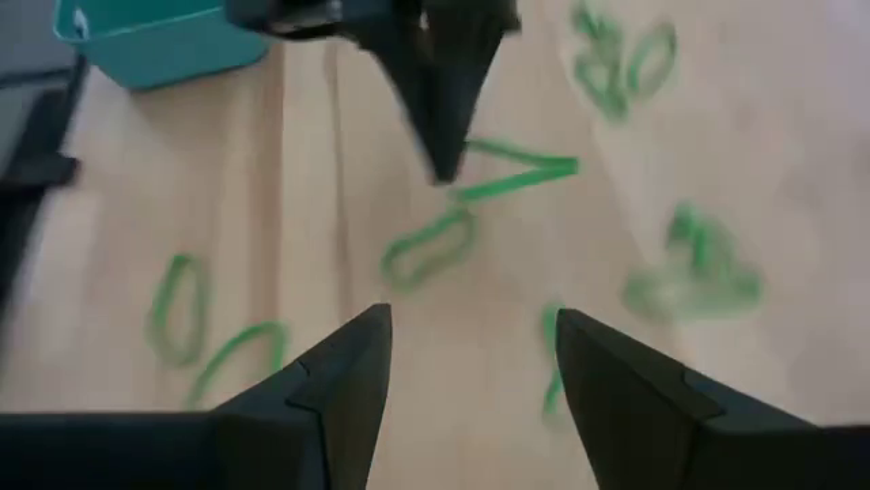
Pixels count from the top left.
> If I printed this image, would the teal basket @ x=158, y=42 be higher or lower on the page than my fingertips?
higher
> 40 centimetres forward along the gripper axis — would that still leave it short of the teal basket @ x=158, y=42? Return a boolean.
false
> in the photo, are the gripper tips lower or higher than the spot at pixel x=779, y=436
higher
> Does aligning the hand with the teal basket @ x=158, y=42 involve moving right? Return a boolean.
false
